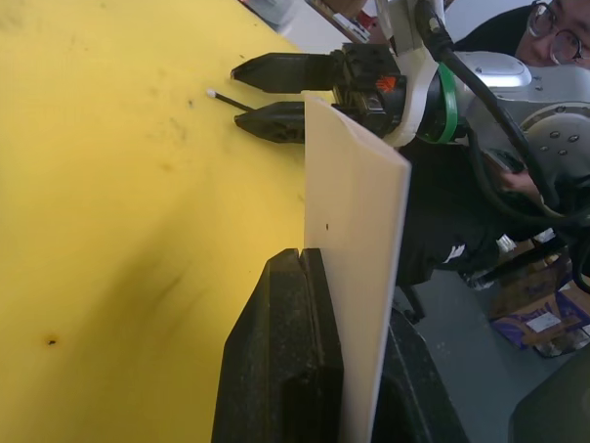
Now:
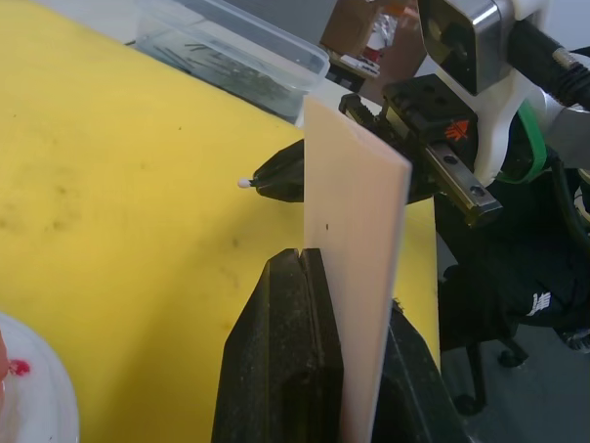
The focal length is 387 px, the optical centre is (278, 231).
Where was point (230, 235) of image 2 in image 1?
[186, 95]
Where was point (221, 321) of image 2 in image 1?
[161, 160]
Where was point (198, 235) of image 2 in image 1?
[152, 84]
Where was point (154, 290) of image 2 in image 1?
[93, 114]
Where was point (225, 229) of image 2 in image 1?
[182, 88]
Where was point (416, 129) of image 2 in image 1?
moved
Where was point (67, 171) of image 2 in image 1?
out of view
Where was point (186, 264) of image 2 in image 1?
[133, 103]
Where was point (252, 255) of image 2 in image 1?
[206, 118]
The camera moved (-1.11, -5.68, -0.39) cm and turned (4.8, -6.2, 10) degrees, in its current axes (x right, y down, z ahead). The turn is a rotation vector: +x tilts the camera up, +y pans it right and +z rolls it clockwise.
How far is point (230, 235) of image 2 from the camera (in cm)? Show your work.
Match in image 1: (186, 95)
Lens distortion: small
With the camera's turn undone = (186, 95) rotated by (-4.8, 6.2, -10) degrees = (212, 146)
Disparity in y = 146 - 235 = -89 px
Pixels from centre = 146 - 231 = -85 px
Depth = (focal length × move down - pixels from centre × move ahead) / disparity = (387 × (-5.68) - (-85) × (-0.39)) / (-89) = (-2198.16 - 33.15) / (-89) = -2231.31 / (-89) = 25.1 cm
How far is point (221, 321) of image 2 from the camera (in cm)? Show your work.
Match in image 1: (161, 160)
Lens distortion: small
With the camera's turn undone = (161, 160) rotated by (-4.8, 6.2, -10) degrees = (199, 211)
Disparity in y = 211 - 321 = -110 px
Pixels from centre = 211 - 231 = -20 px
Depth = (focal length × move down - pixels from centre × move ahead) / disparity = (387 × (-5.68) - (-20) × (-0.39)) / (-110) = (-2198.16 - 7.8) / (-110) = -2205.96 / (-110) = 20.1 cm
